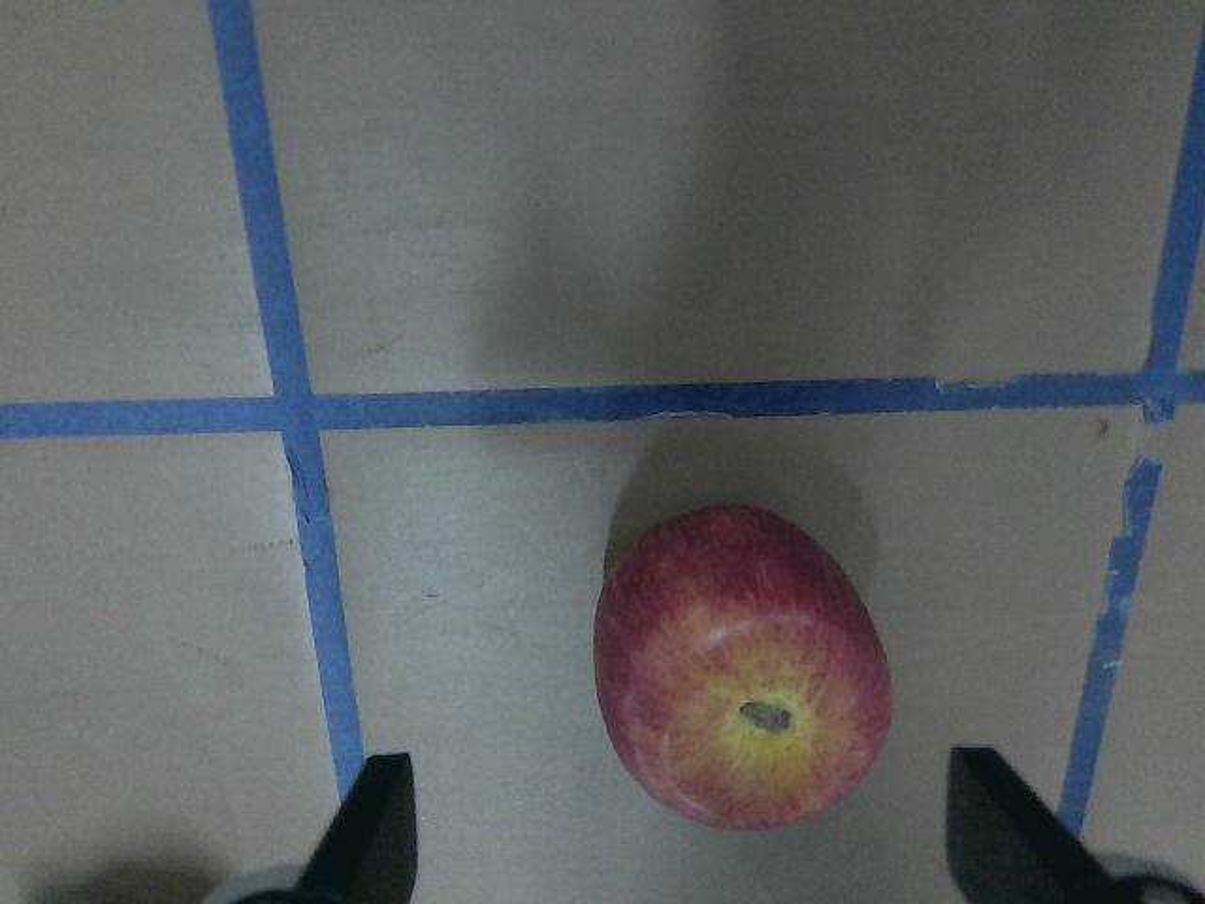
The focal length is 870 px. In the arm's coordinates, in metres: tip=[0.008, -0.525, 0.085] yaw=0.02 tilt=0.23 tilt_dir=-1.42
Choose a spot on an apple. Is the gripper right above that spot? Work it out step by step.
Apple: at (742, 678)
Spot straight below the gripper: (655, 640)
Offset right in the image ≈ 0.019 m
Offset up in the image ≈ -0.007 m
Image right, in the arm's axes = (cos(yaw), sin(yaw)) = (cos(0.02), sin(0.02)) = (1.000, 0.020)
Image up, in the arm's axes = (-sin(yaw), cos(yaw)) = (-0.020, 1.000)
Move = offset right × image right + offset up × image up = 0.019 × (1.000, 0.020) + (-0.007) × (-0.020, 1.000) = (0.019, -0.007) m
Goal = tip + move = (0.008, -0.525) + (0.019, -0.007) = (0.027, -0.532) m
Length of the move = √(0.019² + (-0.007)²) = 0.02025 m
Lined up (within 0.02 m)? 0.02025 ≥ 0.02, so no
